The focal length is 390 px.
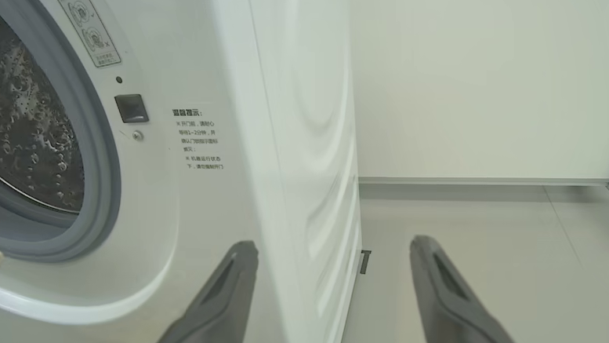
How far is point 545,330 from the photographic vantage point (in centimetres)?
61.2

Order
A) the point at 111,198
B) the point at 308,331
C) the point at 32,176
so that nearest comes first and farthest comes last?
the point at 111,198 → the point at 308,331 → the point at 32,176

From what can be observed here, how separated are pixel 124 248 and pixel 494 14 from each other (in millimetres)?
785

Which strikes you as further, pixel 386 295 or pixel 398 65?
pixel 398 65

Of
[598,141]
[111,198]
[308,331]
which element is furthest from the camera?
[598,141]

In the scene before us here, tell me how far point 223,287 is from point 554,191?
1122 mm

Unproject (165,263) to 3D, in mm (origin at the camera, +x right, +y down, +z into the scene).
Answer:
(-131, 88, 378)

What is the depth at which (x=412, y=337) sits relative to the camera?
25.16 inches

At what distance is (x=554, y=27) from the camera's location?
764mm

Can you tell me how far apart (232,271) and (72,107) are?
11.46 inches

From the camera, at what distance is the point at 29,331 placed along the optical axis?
502 millimetres

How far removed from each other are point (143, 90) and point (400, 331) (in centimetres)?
56.5

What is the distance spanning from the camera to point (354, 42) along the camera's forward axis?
86.0cm

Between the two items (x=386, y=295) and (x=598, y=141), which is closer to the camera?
(x=386, y=295)

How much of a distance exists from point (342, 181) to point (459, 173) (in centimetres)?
47.7

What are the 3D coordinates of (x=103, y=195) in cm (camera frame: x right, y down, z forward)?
(-18.3, 2.3, 37.0)

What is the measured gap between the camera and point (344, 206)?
622 millimetres

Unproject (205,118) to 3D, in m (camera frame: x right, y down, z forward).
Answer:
(-0.068, -0.036, 0.282)

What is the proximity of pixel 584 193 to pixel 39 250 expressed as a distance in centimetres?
113.7

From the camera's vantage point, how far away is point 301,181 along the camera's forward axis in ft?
1.317

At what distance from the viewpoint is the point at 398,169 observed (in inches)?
38.53

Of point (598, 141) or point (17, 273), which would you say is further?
point (598, 141)

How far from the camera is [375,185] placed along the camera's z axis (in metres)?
1.122
